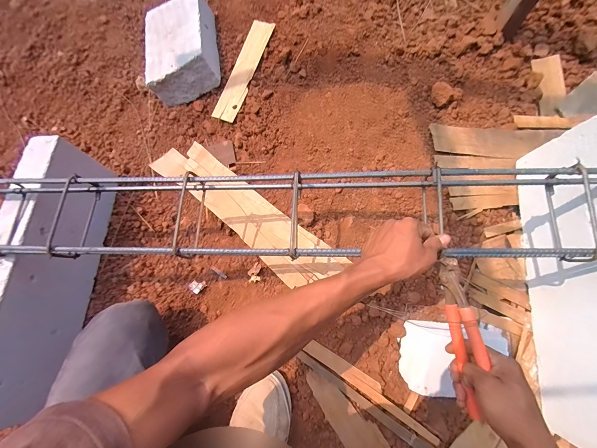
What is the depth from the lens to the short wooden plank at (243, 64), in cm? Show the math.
Opposite edges: (266, 22), (222, 120)
True size parallel to the image plane ≈ 32.6 cm
Apparent size = √((266 − 222)² + (120 − 22)²) = 107 px
Focal length ≈ 270 px
Depth = focal length × true size / apparent size = 270 × 32.6 / 107 = 82.3 cm
